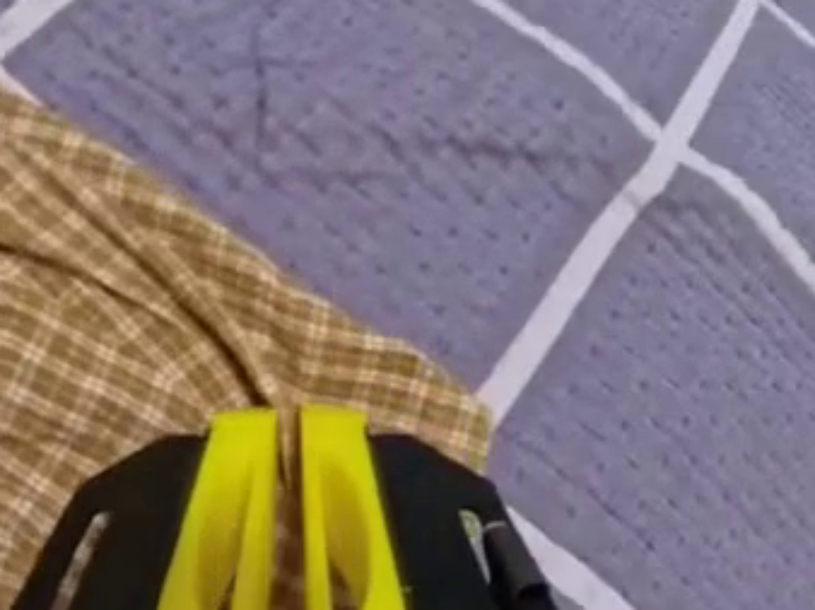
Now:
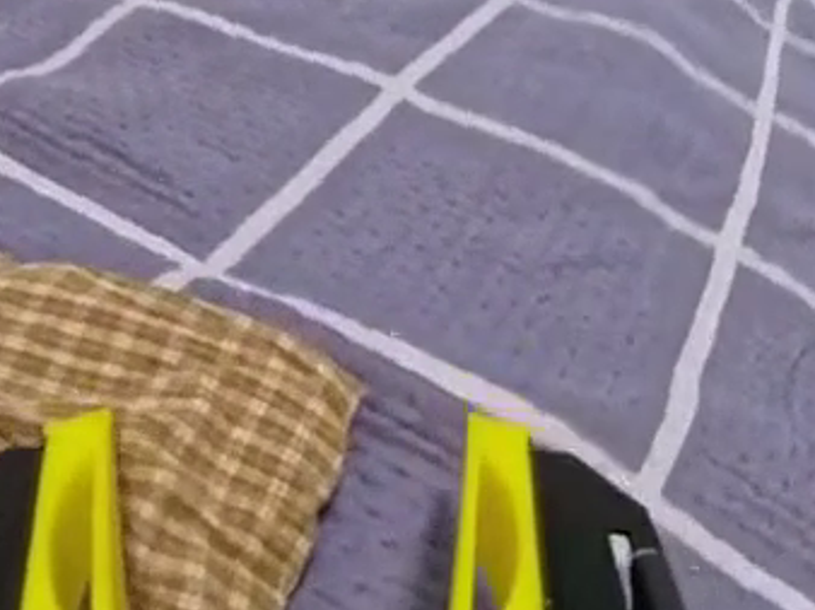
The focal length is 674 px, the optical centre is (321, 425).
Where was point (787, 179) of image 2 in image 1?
out of view
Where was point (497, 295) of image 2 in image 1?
out of view
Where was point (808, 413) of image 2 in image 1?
[282, 10]
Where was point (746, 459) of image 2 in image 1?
[146, 35]
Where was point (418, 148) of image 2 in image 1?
out of view
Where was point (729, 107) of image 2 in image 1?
out of view
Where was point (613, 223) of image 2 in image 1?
out of view
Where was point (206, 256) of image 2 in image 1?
out of view
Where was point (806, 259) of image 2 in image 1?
out of view
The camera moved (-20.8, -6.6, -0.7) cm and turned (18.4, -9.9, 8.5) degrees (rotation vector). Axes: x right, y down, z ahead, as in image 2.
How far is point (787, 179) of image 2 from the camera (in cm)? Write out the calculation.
In image 1: out of view, so can't triangulate
Depth: about 34.0 cm
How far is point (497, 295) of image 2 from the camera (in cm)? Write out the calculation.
In image 1: out of view, so can't triangulate
Depth: about 28.2 cm
